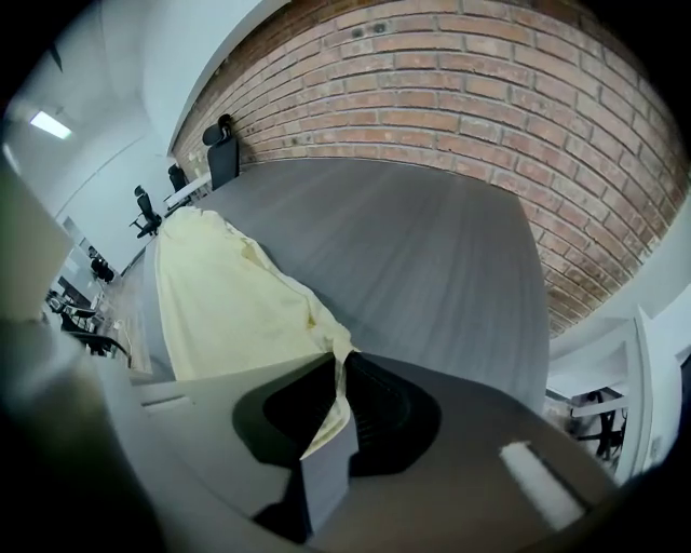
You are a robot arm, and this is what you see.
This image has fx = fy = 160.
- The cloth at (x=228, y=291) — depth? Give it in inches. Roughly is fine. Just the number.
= 9
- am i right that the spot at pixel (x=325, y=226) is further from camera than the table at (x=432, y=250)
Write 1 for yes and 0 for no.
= 1
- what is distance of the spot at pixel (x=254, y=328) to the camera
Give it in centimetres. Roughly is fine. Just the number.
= 17
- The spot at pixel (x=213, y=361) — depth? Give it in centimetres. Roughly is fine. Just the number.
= 16
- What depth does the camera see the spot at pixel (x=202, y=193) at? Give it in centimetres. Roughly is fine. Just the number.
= 112
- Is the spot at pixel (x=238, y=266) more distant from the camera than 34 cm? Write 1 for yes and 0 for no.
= 0
